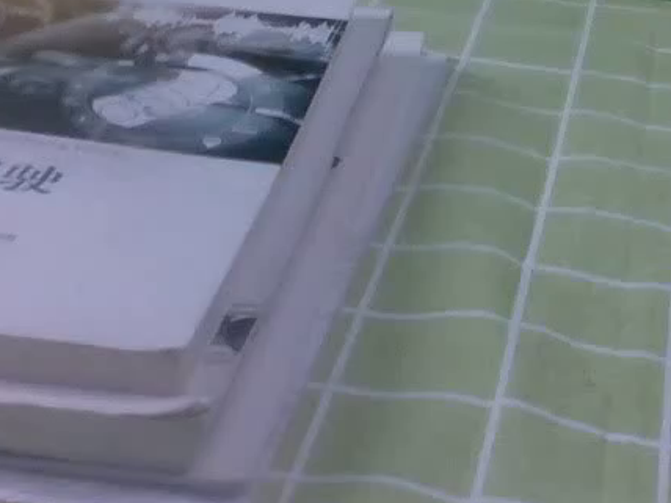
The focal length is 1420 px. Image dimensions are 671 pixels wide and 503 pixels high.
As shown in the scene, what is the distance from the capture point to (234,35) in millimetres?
490

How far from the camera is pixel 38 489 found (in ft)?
1.16

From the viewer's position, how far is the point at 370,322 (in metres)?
0.41

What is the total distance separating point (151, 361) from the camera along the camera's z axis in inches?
13.40

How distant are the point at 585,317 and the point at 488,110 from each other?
0.443ft

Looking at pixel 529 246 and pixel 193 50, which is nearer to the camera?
pixel 529 246

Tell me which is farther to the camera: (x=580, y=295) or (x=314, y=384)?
(x=580, y=295)

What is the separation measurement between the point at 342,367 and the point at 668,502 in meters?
0.10

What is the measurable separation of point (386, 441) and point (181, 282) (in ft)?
0.22

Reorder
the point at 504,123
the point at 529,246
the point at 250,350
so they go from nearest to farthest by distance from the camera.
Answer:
the point at 250,350, the point at 529,246, the point at 504,123

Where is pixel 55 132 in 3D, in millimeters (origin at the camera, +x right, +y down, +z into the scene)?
(-82, -35, 433)

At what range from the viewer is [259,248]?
0.39m

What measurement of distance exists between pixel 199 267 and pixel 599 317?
12.3cm

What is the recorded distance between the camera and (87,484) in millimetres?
354

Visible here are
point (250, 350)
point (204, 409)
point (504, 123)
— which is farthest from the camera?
point (504, 123)

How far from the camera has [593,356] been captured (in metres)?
0.40

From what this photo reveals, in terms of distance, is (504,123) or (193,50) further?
(504,123)

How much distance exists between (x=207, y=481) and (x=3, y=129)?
0.14 metres

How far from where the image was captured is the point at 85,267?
1.219ft

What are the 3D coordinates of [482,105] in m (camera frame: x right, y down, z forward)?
(0.055, -0.055, 0.533)

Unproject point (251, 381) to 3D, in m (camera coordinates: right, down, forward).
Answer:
(-0.022, 0.034, 0.378)

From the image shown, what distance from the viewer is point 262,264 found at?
1.266 feet

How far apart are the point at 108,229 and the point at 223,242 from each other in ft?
0.10
